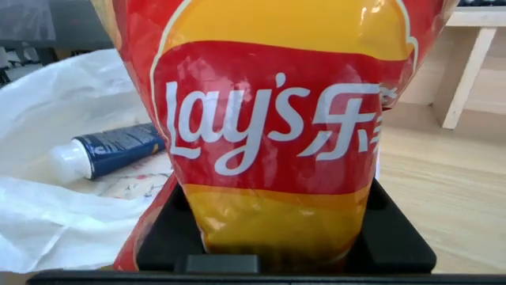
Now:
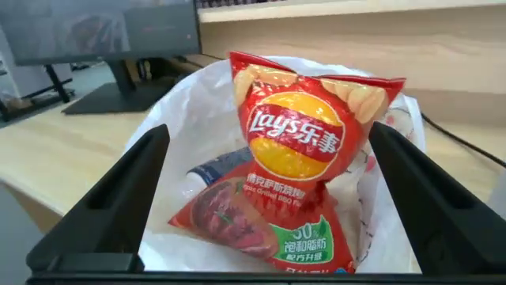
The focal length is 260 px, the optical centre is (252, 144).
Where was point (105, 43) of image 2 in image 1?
[31, 29]
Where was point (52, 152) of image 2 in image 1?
out of view
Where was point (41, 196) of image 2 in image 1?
out of view
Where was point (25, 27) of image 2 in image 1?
out of view
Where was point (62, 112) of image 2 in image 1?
out of view
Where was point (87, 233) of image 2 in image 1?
on the gripper
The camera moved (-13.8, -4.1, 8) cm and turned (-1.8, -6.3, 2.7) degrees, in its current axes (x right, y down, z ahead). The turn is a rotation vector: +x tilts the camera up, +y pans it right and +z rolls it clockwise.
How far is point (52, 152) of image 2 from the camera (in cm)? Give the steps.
In image 1: out of view, so can't triangulate
Depth ≈ 47.4 cm
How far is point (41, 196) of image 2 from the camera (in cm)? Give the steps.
In image 1: out of view, so can't triangulate
Depth ≈ 36.9 cm
